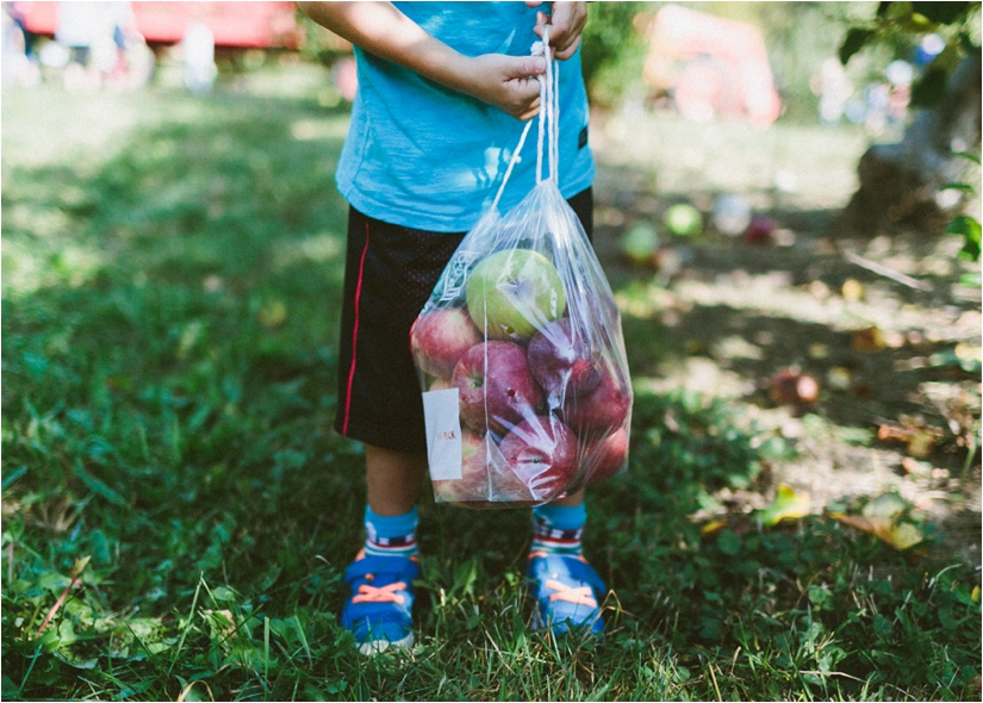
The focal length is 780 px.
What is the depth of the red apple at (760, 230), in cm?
405.5
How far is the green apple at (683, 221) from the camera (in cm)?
422.7
